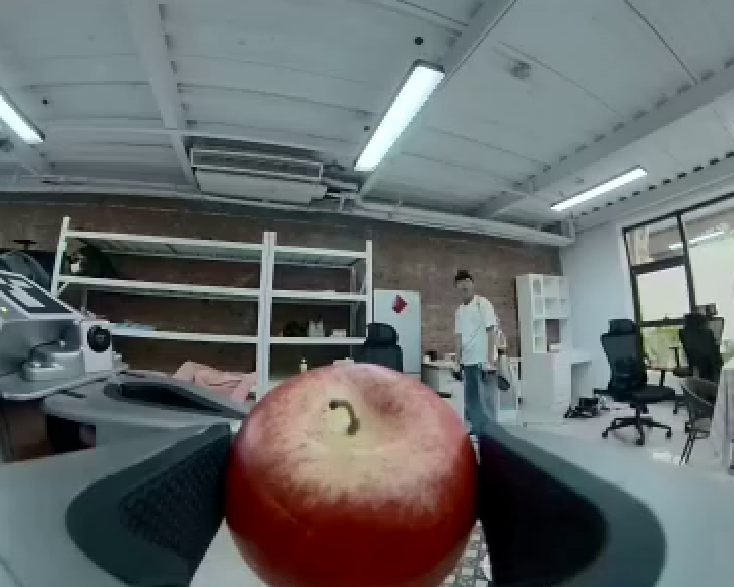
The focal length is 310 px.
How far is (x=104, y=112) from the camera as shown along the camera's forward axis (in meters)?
1.651

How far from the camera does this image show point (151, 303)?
8.058ft

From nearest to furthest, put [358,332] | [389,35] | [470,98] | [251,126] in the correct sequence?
1. [389,35]
2. [470,98]
3. [251,126]
4. [358,332]

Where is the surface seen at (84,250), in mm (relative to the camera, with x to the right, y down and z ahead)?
(-2255, -301, 1902)

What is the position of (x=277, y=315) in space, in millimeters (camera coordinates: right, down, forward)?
(-851, 220, 2858)

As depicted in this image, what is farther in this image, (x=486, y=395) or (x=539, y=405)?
(x=539, y=405)

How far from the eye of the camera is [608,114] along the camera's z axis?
6.213 ft

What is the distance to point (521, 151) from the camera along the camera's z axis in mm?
2547

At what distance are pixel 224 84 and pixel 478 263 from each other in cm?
338.2

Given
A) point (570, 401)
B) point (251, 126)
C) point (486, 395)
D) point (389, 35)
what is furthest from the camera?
point (570, 401)

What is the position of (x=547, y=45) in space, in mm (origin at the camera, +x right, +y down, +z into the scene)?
(1124, -1487, 1376)

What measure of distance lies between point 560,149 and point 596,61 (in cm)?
108.4

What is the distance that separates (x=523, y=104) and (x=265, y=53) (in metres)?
1.860

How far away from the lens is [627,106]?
176.5 centimetres

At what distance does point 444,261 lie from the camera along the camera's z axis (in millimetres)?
3655

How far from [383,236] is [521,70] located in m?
2.153

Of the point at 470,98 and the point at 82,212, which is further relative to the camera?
the point at 82,212

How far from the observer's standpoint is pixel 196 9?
1081mm

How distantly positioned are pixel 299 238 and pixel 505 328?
2805 mm

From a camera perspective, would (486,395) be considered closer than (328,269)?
Yes

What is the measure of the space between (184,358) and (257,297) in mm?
916

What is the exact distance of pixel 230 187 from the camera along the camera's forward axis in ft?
8.323

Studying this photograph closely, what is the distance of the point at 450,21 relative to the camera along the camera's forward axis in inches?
49.85
